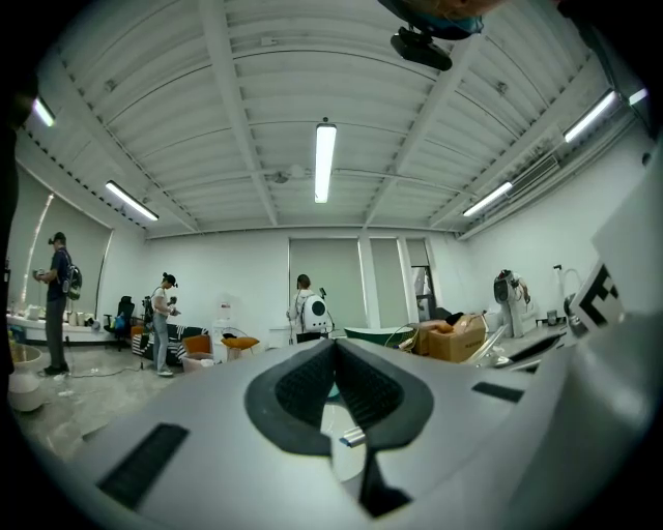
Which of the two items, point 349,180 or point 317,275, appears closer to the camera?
point 349,180

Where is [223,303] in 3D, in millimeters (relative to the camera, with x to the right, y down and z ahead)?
(-1979, 720, 2447)

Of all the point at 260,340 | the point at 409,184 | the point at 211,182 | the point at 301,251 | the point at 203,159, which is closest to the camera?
the point at 203,159

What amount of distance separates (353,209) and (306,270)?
5.105 ft

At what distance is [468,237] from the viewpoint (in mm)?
3656

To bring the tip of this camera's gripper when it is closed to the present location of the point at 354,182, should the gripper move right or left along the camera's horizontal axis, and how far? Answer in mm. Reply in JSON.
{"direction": "right", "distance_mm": 335}

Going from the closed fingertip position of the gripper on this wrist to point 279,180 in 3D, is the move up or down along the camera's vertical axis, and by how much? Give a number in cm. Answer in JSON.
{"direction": "up", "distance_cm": 104.2}

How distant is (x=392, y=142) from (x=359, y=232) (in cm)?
203.7

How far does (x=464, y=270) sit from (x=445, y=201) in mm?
2046

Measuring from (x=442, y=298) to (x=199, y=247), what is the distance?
18.615 ft

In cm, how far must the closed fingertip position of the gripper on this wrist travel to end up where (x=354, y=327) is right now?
313.7

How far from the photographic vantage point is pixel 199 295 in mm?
2589

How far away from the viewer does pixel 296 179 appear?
2.112 metres

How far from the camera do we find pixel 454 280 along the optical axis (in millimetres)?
3339

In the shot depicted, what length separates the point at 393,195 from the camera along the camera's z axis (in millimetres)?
2560

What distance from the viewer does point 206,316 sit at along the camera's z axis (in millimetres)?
2514

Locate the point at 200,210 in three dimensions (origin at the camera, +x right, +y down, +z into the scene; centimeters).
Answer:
(-258.6, -105.0, 243.2)

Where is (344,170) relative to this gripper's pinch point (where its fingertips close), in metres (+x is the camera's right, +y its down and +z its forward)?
(0.136, -1.213, 1.643)

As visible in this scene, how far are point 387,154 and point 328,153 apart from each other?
886mm

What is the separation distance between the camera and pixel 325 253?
3300mm

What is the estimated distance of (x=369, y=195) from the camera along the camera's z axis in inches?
101.21

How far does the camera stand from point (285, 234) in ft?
10.517

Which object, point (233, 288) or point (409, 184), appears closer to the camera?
point (409, 184)

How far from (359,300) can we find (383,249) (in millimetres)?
1278

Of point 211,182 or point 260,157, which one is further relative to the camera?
point 211,182

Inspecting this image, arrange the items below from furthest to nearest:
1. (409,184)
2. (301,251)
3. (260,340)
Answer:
1. (301,251)
2. (260,340)
3. (409,184)

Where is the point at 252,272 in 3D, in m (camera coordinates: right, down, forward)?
(-1.591, 0.171, 2.888)
